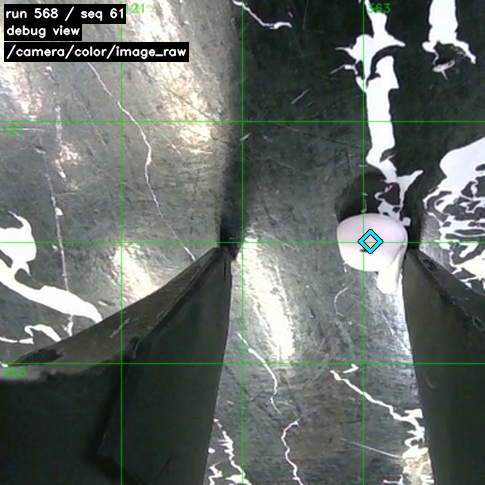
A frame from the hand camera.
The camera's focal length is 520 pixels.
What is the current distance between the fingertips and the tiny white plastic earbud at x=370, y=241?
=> My estimate: 19 mm.
